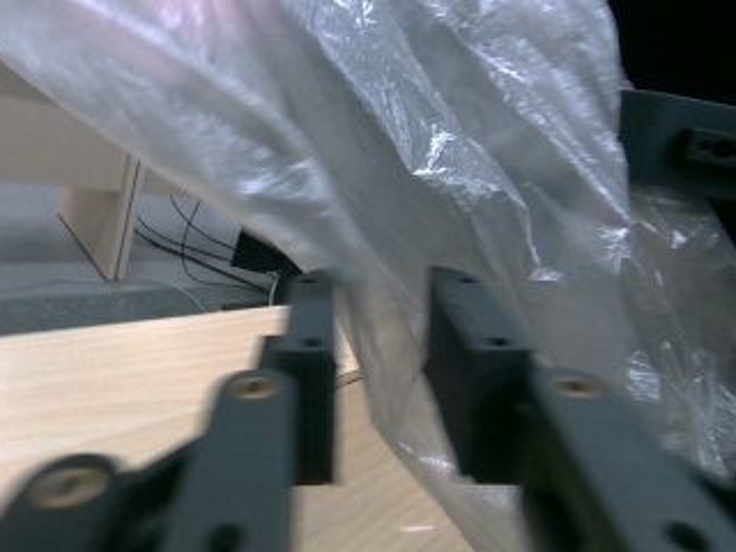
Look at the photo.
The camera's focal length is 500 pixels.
1. Does the surface at [19, 83] appear closer to the camera than the surface at [118, 203] in this picture? (Y/N)
Y
2. Guess how far the surface at [596, 210] is from the lens. Answer in feet.
Somewhere near 0.4 feet.
3. is the surface at [263, 297] closer than 3 feet to the camera
(Y/N)
N
